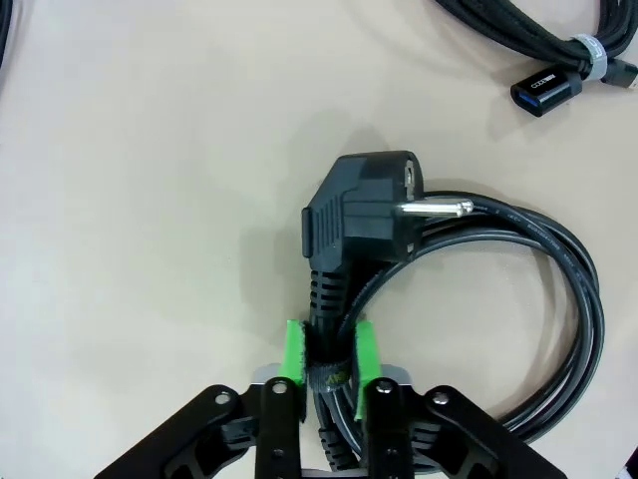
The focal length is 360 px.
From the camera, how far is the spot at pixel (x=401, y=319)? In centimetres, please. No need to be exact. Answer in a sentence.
In camera coordinates, the spot at pixel (x=401, y=319) has a depth of 16 cm.
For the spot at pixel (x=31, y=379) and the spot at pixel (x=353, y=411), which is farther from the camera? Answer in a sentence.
Between the spot at pixel (x=353, y=411) and the spot at pixel (x=31, y=379), the one that lies farther from the camera is the spot at pixel (x=31, y=379).
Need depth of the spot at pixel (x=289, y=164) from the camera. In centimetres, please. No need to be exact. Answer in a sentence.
The distance between the lens and the spot at pixel (x=289, y=164) is 14 cm.
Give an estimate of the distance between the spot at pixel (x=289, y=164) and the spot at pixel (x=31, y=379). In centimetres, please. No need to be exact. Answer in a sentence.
Taking depth into account, the spot at pixel (x=289, y=164) and the spot at pixel (x=31, y=379) are 24 cm apart.
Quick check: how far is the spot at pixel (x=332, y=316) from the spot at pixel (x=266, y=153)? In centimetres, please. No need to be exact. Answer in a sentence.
The direct distance between the spot at pixel (x=332, y=316) and the spot at pixel (x=266, y=153) works out to 7 cm.
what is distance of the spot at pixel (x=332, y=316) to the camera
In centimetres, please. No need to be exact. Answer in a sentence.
The spot at pixel (x=332, y=316) has a depth from the camera of 14 cm.
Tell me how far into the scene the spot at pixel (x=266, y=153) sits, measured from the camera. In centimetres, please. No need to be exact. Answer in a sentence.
The distance between the lens and the spot at pixel (x=266, y=153) is 14 cm.
